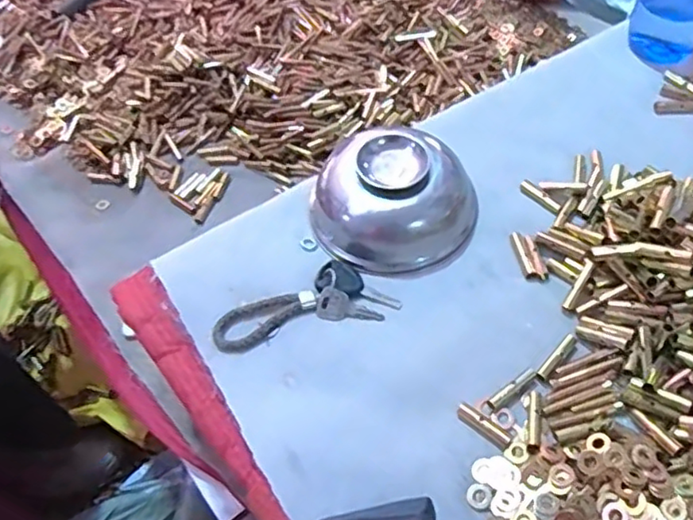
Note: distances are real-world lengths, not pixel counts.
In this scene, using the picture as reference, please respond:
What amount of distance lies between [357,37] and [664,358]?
700 mm

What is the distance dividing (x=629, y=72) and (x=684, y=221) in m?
0.255

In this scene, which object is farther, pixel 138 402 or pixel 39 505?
pixel 39 505

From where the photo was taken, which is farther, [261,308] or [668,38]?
[668,38]

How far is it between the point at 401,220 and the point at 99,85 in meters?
0.665

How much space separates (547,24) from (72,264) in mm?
798

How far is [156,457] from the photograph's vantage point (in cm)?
100.0

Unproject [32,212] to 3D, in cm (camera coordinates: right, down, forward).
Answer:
(-38.7, -5.5, 85.1)

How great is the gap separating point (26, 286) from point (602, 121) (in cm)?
104.4

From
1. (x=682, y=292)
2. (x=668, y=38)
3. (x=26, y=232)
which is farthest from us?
(x=26, y=232)

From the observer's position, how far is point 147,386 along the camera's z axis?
689mm

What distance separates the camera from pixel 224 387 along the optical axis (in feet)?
1.469

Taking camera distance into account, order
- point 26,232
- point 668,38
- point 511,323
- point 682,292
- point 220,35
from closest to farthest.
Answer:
point 682,292 → point 511,323 → point 668,38 → point 26,232 → point 220,35

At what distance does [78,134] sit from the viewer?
0.927m

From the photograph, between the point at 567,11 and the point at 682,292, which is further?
the point at 567,11

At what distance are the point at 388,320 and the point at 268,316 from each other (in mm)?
91

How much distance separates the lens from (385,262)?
1.640 feet

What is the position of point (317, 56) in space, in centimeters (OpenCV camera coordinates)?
(-3.3, -28.6, 90.1)

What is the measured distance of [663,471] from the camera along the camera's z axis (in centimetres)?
35.3

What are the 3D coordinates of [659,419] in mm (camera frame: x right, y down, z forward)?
(221, 113, 389)

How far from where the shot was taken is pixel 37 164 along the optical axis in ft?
3.007

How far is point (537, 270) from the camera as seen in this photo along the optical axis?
479mm

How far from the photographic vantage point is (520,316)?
1.508ft
